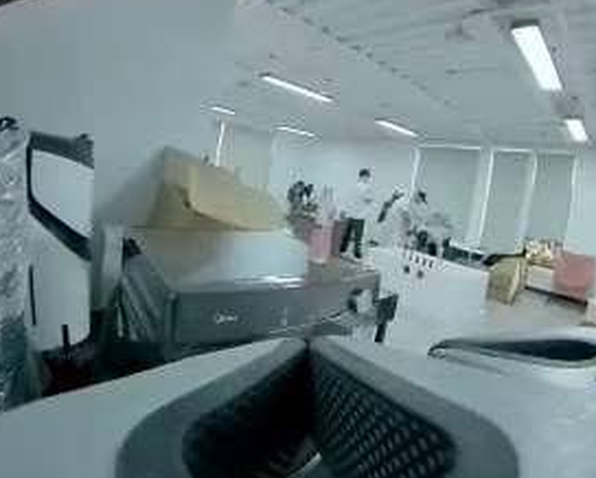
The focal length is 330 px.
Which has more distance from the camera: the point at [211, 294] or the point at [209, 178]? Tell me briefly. Looks like the point at [209, 178].
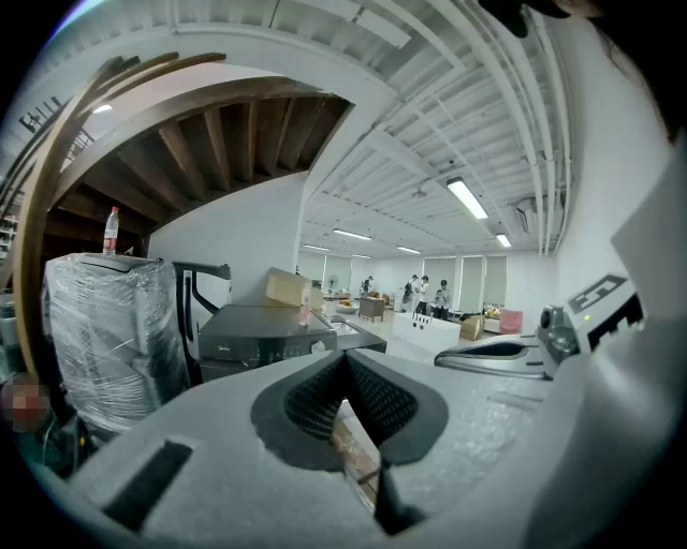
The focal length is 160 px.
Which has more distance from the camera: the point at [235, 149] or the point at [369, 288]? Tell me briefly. Looks like the point at [369, 288].
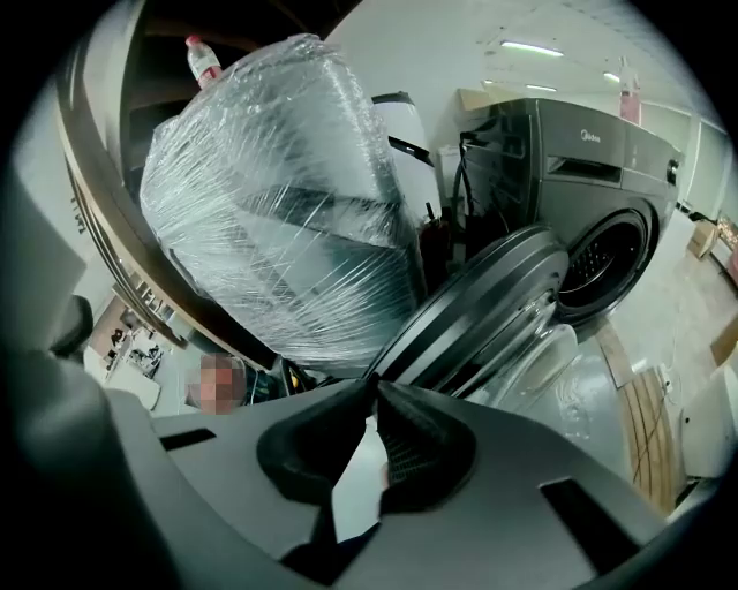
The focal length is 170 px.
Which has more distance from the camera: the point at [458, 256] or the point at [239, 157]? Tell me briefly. Looks like the point at [458, 256].
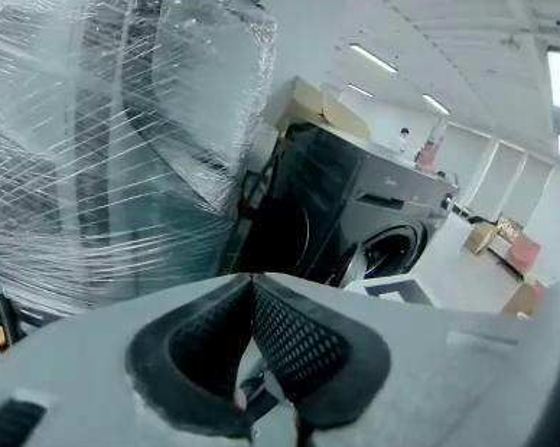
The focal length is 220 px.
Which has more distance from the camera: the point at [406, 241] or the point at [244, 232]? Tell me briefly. Looks like the point at [244, 232].
